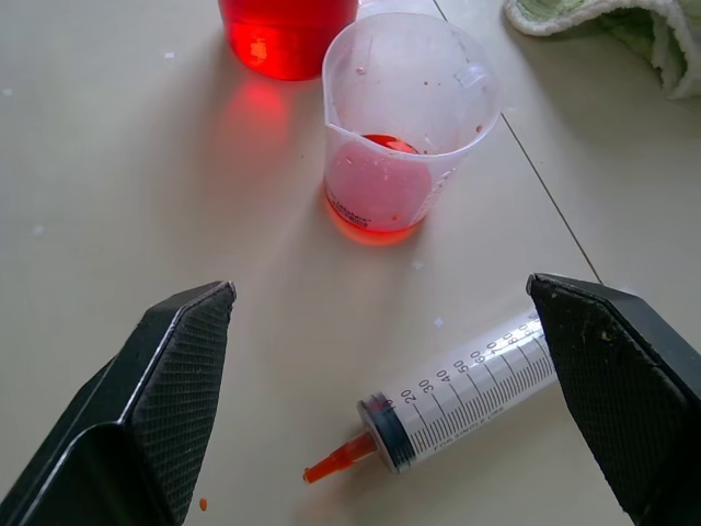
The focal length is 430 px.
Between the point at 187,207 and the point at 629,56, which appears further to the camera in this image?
the point at 629,56

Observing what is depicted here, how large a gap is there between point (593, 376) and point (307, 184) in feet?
0.688

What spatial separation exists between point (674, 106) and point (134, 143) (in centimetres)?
36.9

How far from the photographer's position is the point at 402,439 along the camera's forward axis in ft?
0.622

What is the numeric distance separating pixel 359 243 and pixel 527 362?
10.9 cm

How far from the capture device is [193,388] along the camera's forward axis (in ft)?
0.244

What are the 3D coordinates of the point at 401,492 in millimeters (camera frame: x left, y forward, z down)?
(-27, 207, 110)

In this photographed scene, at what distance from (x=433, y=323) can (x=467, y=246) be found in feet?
0.176

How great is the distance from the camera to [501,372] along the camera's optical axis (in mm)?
208

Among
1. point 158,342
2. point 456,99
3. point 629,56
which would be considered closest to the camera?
point 158,342

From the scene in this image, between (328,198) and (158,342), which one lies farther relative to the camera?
(328,198)

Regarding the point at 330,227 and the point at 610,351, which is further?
the point at 330,227

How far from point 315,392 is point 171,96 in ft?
0.676

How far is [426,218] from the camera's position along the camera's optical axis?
0.862 ft

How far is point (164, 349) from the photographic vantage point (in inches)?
2.62

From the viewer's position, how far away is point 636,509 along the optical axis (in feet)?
0.219

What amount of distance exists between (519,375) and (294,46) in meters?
0.226

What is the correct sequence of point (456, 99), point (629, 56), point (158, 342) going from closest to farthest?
point (158, 342), point (456, 99), point (629, 56)

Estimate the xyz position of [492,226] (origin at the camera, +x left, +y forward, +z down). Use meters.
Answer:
(-0.090, 0.266, -0.023)

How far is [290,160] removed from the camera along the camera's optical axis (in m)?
0.268

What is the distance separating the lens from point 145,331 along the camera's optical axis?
0.230 ft

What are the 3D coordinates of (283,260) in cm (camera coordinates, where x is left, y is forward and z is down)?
(3.6, 24.6, -0.2)

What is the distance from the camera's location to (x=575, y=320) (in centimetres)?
8.2
